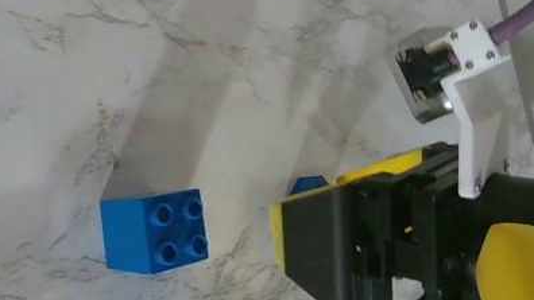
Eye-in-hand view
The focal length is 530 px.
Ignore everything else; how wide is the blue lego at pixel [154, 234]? The blue lego at pixel [154, 234]: about 0.031 metres.
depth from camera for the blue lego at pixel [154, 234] The blue lego at pixel [154, 234] sits about 0.221 metres away.
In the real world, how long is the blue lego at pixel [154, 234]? It's about 0.047 metres long.
